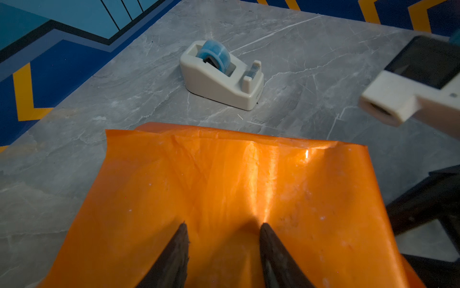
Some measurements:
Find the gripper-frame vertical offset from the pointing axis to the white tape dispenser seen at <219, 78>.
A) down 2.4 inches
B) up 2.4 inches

B

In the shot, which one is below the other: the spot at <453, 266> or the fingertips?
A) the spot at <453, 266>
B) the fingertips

A

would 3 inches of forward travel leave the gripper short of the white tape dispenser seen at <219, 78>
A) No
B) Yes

B

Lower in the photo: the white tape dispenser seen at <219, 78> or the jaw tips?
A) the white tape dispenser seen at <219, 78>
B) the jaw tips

B

